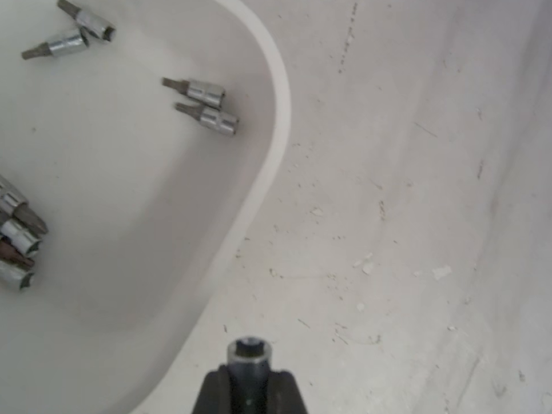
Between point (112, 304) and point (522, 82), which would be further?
point (522, 82)

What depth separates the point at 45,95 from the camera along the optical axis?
0.196 m

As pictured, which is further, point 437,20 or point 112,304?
point 437,20

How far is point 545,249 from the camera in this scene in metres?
0.206

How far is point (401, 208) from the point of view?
204mm

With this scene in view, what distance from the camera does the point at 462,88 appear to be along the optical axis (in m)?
0.210

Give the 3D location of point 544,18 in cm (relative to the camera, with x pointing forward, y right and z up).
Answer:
(21.5, 14.8, 9.9)

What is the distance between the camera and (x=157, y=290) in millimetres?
192

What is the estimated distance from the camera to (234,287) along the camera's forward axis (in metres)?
0.197

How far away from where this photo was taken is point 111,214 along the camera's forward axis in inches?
7.62

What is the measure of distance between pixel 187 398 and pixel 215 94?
0.141 meters

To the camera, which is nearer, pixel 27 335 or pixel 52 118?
pixel 27 335

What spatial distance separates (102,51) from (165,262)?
0.112m

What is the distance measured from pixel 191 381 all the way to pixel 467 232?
0.508 feet

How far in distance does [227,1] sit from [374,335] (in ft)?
0.520

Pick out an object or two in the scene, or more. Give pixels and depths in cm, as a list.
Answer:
- white marble counter (547, 194): 20.8 cm
- plain white plastic storage box (280, 92): 13.7 cm

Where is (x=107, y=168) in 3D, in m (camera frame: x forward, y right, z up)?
(0.195, -0.088, 0.019)

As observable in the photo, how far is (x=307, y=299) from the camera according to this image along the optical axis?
19.9 cm
